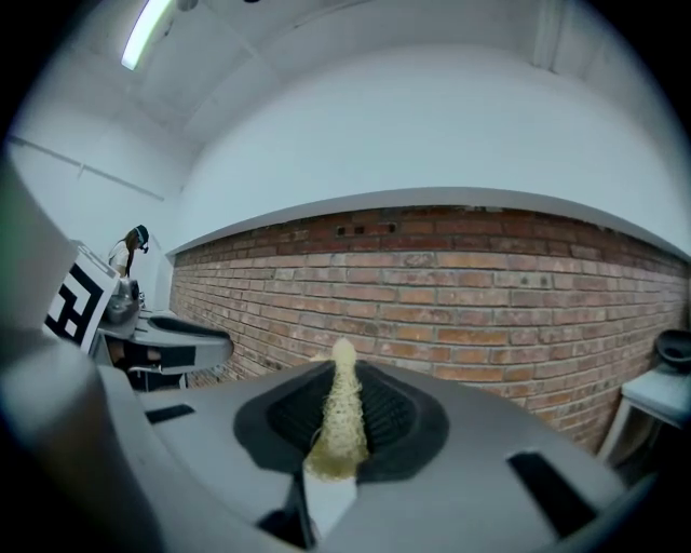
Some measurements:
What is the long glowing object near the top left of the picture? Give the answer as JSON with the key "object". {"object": "ceiling light"}
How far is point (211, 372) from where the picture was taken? 84.0cm
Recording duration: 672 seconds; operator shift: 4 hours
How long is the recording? 672 seconds
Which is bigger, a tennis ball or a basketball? A basketball
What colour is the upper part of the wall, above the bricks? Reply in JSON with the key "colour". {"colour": "white"}
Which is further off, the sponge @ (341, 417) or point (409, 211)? point (409, 211)
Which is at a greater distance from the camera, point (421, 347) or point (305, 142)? point (305, 142)
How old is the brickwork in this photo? Can't tell from the photo.
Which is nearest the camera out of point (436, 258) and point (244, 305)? point (436, 258)
